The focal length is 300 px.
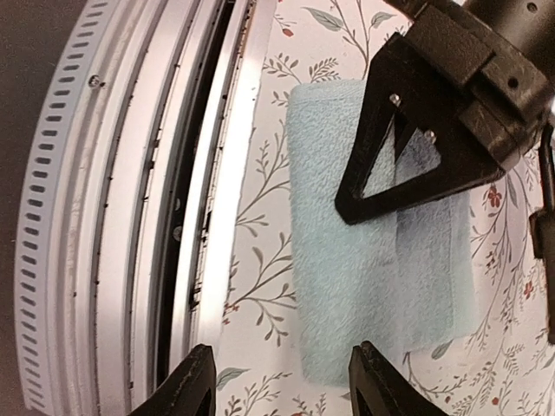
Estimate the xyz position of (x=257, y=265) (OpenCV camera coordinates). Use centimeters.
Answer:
(-1.2, 3.6, 17.4)

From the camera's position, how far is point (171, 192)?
18.5 cm

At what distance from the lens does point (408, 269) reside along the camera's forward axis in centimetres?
16.3

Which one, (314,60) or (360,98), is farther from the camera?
(314,60)

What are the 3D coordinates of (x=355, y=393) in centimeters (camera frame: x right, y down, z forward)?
(2.7, 6.6, 8.7)

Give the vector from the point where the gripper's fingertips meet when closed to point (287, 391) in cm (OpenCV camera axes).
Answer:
(0.4, 6.9, 7.4)

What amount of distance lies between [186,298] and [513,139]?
19.0 centimetres

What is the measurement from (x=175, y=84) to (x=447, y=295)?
0.231 m

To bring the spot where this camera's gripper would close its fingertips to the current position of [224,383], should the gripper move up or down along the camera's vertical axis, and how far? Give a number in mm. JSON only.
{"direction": "down", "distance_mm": 63}

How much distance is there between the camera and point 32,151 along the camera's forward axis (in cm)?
17.3

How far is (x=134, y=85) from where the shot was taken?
0.594 ft

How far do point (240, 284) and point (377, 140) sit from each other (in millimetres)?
112

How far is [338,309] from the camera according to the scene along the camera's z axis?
136mm

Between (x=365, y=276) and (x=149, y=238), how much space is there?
0.130 metres

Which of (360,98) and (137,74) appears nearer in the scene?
(360,98)

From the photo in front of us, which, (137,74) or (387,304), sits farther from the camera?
(137,74)

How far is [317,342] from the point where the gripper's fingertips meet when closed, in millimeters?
52

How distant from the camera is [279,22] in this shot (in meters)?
0.187

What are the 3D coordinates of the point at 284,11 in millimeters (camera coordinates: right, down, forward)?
(5, -145, 189)

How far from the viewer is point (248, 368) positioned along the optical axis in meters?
0.168

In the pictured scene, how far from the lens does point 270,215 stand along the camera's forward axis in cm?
17.7

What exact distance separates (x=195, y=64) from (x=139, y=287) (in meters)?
0.156

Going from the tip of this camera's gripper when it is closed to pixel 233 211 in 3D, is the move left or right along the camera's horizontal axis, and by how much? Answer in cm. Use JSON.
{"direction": "left", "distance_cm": 2.9}

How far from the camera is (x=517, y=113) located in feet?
0.198

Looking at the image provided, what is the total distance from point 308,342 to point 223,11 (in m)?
0.235
